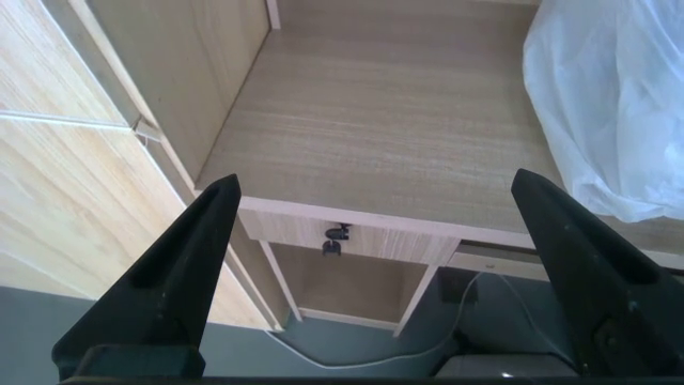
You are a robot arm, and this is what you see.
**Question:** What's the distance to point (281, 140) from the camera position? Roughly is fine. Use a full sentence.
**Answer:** Point (281, 140) lies at roughly 42 cm from the camera.

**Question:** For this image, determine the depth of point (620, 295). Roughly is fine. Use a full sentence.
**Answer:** The depth of point (620, 295) is 8 cm.

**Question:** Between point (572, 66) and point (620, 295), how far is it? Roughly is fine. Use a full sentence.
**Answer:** In the real scene, point (620, 295) and point (572, 66) are separated by 40 cm, point to point.

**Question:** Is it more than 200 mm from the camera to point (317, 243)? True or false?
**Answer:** true

